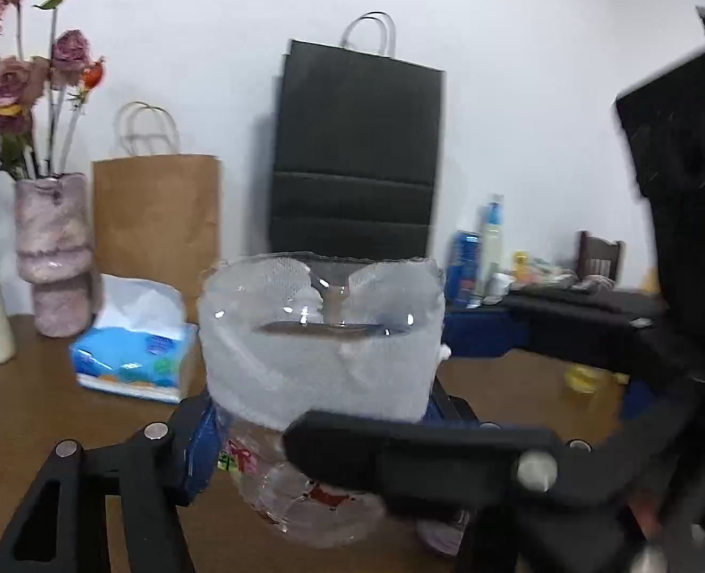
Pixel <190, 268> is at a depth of 44.7 cm.
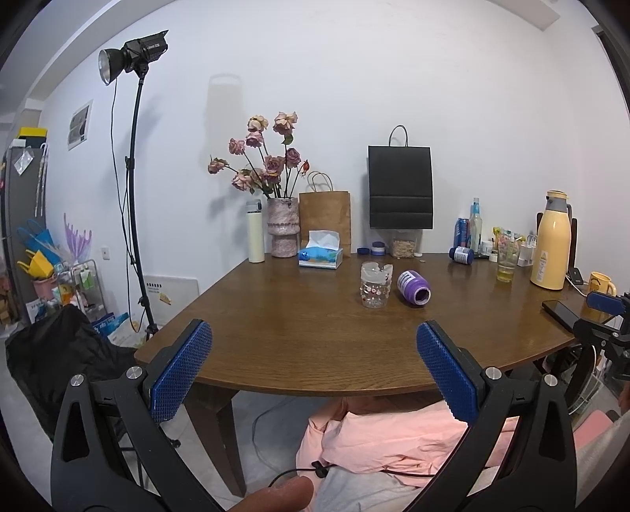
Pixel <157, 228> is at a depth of 112.3 cm.
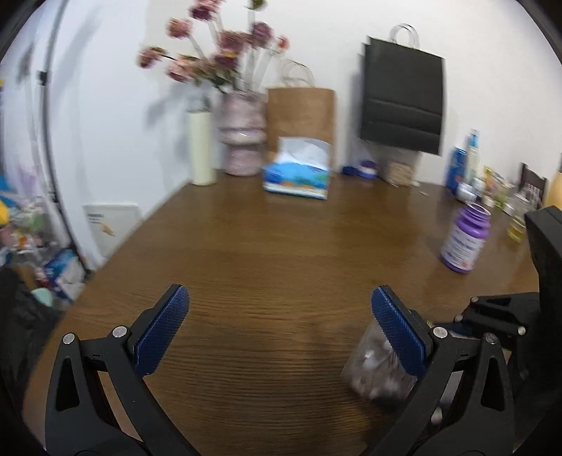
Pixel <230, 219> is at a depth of 37.0 cm.
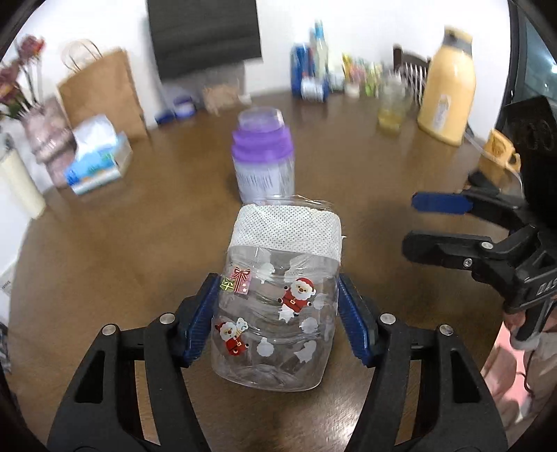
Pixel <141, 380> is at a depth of 11.6 cm.
